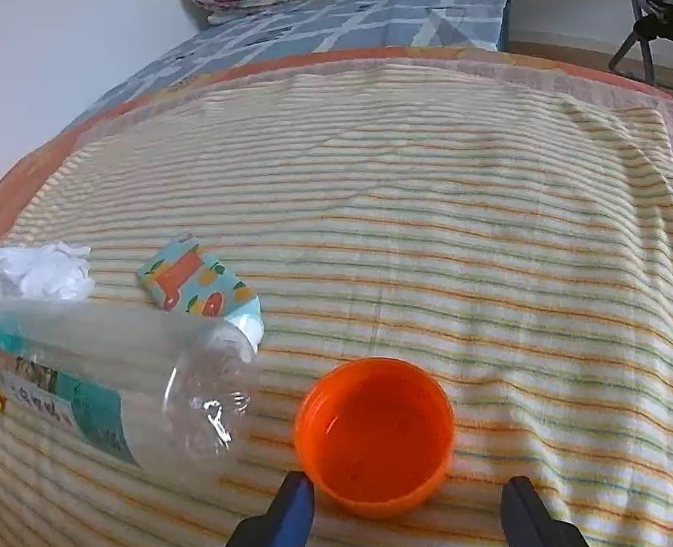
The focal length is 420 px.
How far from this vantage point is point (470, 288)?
164 mm

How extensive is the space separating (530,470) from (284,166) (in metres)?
0.21

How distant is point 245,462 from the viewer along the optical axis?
134 mm

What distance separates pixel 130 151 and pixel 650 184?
0.41m

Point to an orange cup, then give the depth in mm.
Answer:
(374, 434), 121 mm

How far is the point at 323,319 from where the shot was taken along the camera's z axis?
16.9 centimetres

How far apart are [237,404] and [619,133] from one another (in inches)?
10.83

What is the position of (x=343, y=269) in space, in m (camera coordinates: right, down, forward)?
(0.003, -0.002, 0.184)

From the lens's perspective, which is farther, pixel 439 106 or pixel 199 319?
pixel 439 106

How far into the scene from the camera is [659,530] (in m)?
0.08

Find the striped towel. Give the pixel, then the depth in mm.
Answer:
[467, 203], 198 mm

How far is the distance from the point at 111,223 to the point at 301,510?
0.26 m

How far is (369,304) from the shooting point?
0.17 metres

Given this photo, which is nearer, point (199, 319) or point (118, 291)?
point (199, 319)

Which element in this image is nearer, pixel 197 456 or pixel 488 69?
pixel 197 456

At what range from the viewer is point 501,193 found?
19.8 centimetres

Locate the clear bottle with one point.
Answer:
(125,388)

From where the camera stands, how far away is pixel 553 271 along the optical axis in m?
0.16

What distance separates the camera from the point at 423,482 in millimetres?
105

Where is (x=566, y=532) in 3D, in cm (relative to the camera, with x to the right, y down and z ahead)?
(4.8, 5.3, 6.7)
